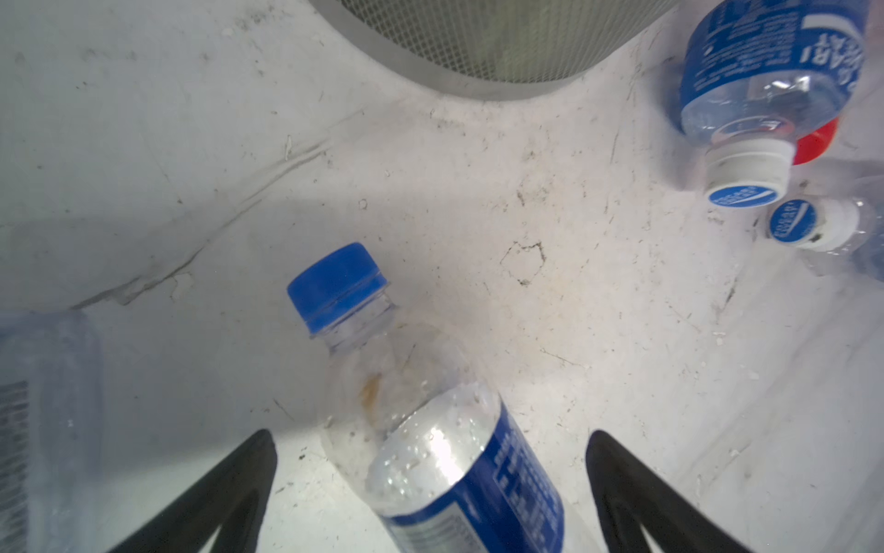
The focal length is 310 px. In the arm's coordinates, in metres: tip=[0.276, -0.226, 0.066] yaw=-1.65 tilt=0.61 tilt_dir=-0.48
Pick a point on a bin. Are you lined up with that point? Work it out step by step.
Bin: at (502, 48)
Going straight down, the gripper lands at: (435, 448)
Offset right in the image ≈ 0.029 m
Offset up in the image ≈ 0.133 m
Image right, in the arm's axes = (cos(yaw), sin(yaw)) = (cos(-1.65), sin(-1.65)) = (-0.079, -0.997)
Image up, in the arm's axes = (-sin(yaw), cos(yaw)) = (0.997, -0.079)
Move = offset right × image right + offset up × image up = 0.029 × (-0.079, -0.997) + 0.133 × (0.997, -0.079) = (0.130, -0.039) m
Goal = tip + move = (0.276, -0.226) + (0.130, -0.039) = (0.406, -0.265) m
Distance to move = √(0.130² + (-0.039)²) = 0.136 m
Lined up (within 0.02 m)? 0.136 ≥ 0.02, so no
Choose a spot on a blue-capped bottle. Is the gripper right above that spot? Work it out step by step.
Blue-capped bottle: at (430, 430)
Going straight down, the gripper lands at: (435, 448)
Offset right in the image ≈ -0.003 m
Offset up in the image ≈ 0.008 m
Image right, in the arm's axes = (cos(yaw), sin(yaw)) = (cos(-1.65), sin(-1.65)) = (-0.079, -0.997)
Image up, in the arm's axes = (-sin(yaw), cos(yaw)) = (0.997, -0.079)
Move = offset right × image right + offset up × image up = -0.003 × (-0.079, -0.997) + 0.008 × (0.997, -0.079) = (0.008, 0.002) m
Goal = tip + move = (0.276, -0.226) + (0.008, 0.002) = (0.284, -0.224) m
Distance to move = √(0.008² + 0.002²) = 0.008 m
Lined up (within 0.02 m)? 0.008 < 0.02, so yes
